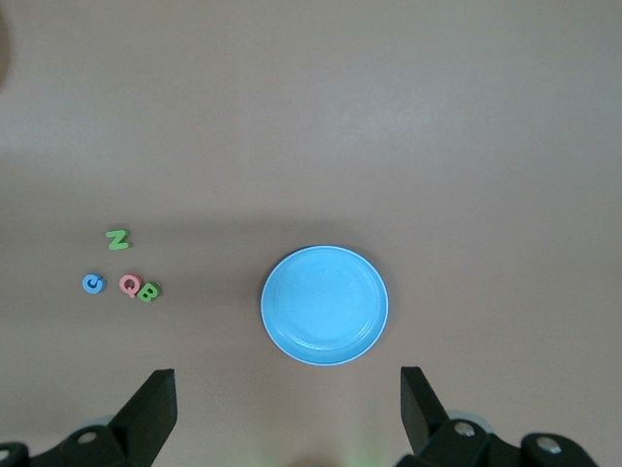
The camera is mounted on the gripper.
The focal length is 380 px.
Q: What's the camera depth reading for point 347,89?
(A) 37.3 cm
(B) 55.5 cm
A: B
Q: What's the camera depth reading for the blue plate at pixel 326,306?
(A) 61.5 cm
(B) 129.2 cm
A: A
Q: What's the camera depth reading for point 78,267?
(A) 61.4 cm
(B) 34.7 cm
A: A
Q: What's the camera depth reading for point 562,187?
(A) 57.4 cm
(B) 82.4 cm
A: A
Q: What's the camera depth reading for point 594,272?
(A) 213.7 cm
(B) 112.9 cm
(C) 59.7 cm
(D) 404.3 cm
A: C
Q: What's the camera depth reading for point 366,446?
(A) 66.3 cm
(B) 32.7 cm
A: A
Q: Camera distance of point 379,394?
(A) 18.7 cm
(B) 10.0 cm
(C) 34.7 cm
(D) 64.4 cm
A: D
